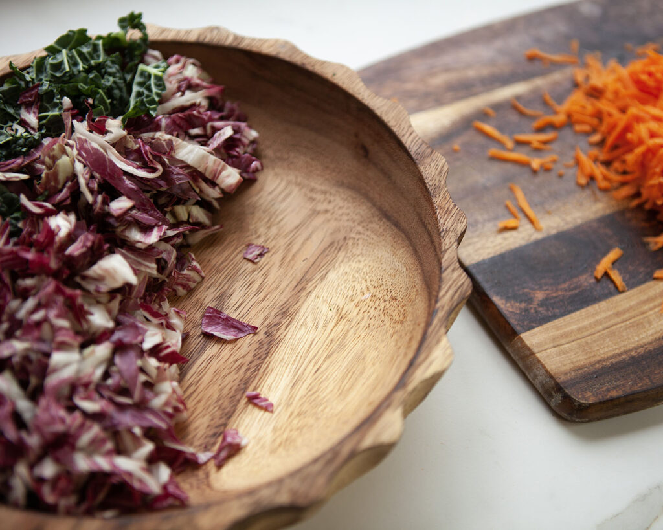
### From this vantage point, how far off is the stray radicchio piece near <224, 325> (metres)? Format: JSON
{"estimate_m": 0.551}

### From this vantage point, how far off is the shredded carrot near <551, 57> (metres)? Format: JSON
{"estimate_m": 0.743}

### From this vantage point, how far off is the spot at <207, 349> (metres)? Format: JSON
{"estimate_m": 0.543}

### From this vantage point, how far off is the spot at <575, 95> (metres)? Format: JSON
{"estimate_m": 0.711}

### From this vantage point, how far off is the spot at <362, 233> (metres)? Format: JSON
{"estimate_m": 0.590}

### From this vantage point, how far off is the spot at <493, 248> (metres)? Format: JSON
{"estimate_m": 0.619}

